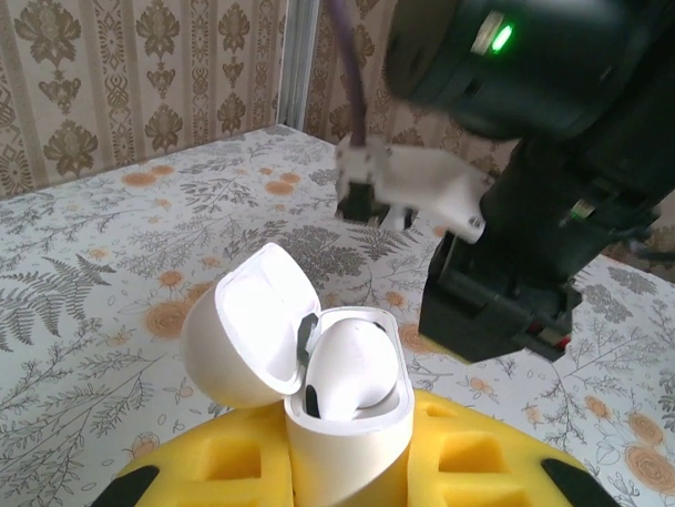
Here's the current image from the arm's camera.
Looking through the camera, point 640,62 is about 13.9 cm away.
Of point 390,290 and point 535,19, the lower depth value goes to point 535,19.
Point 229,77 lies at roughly 72.2 cm from the camera.
